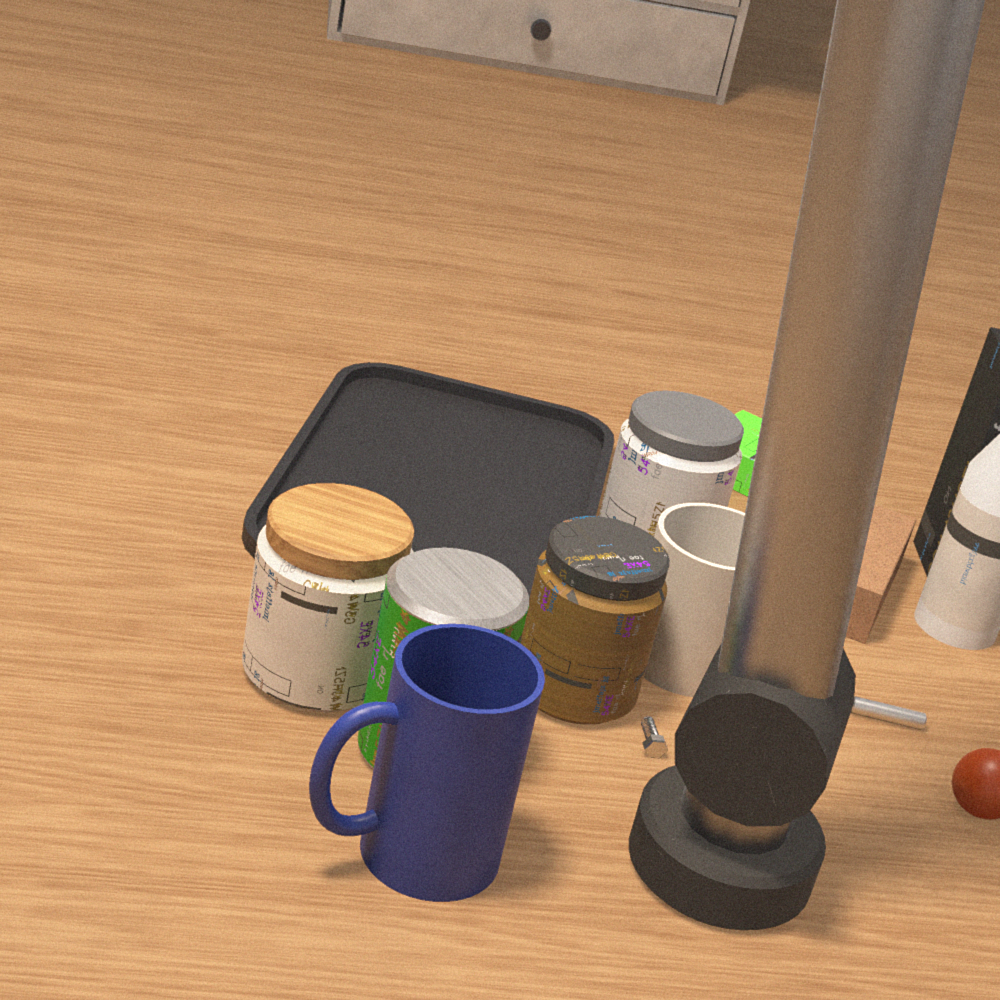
Query: Estimate depth: the mug near (439, 761).
Result: Around 755 millimeters.
Query: how far away is the jar near (595, 617) from the camera in this shot
Result: Around 901 millimeters.
Query: What's the distance from my viewpoint to the spot at pixel (838, 730)?
Result: Around 788 millimeters.
Query: Which object lies further away from the lens, the spot at pixel (518, 468) or the spot at pixel (289, 670)?
Result: The spot at pixel (518, 468).
Query: The jar near (595, 617) to the mug near (439, 761), how far?
Result: Around 175 millimeters.
Query: How much distance separates the camera from the spot at pixel (823, 133)?
Result: Around 670 millimeters.
Query: For my depth test, please say which of the spot at pixel (60, 651) and the spot at pixel (849, 344) is the farther object.
Result: The spot at pixel (60, 651).
